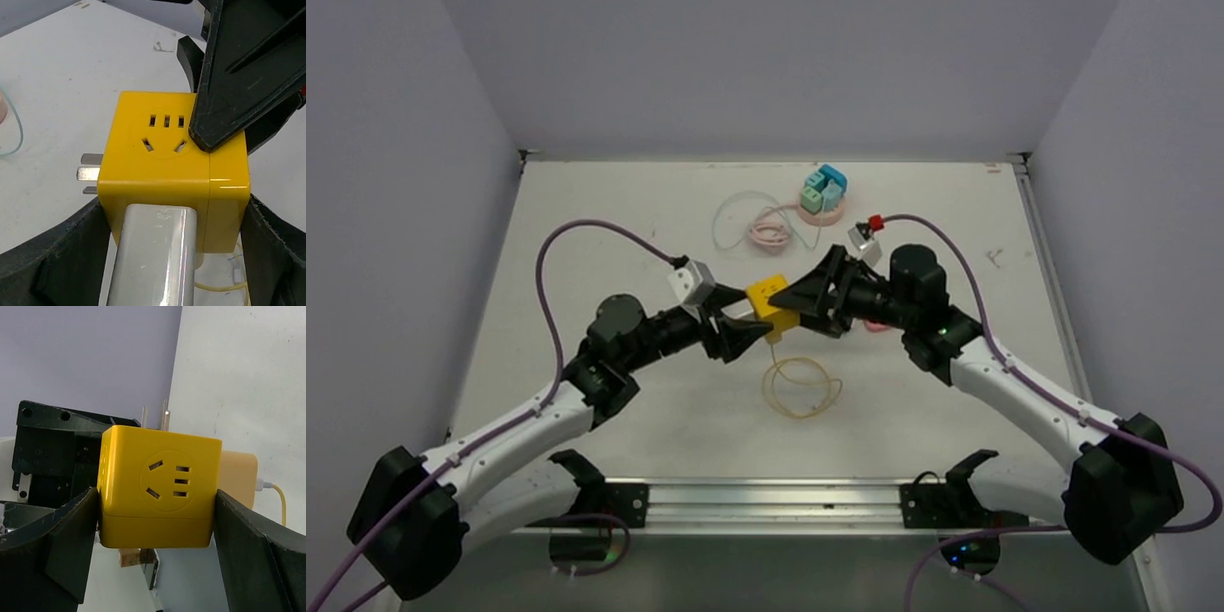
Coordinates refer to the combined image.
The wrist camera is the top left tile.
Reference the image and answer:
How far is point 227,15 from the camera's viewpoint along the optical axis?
0.149 m

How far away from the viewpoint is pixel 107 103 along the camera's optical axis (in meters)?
0.546

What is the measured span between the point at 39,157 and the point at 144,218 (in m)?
0.373

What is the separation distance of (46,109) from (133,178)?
17.30 inches

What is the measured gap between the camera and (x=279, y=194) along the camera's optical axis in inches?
17.43

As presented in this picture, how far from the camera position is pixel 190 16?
758mm

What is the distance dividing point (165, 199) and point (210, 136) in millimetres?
31

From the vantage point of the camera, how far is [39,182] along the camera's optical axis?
0.434 meters

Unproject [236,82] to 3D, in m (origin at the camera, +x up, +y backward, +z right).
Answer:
(0.031, -0.137, 0.036)

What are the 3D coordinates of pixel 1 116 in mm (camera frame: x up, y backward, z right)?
(55, -499, -219)

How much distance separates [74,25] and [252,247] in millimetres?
698

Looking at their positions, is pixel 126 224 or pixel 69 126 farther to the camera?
pixel 69 126

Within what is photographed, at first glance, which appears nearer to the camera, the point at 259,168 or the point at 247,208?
the point at 247,208

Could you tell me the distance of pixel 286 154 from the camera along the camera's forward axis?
49.6cm

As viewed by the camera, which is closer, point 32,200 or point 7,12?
point 32,200

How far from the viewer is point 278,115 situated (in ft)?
0.658

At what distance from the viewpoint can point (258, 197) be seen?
0.437 m

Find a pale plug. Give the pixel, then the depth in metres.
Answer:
[149,275], 0.106 metres
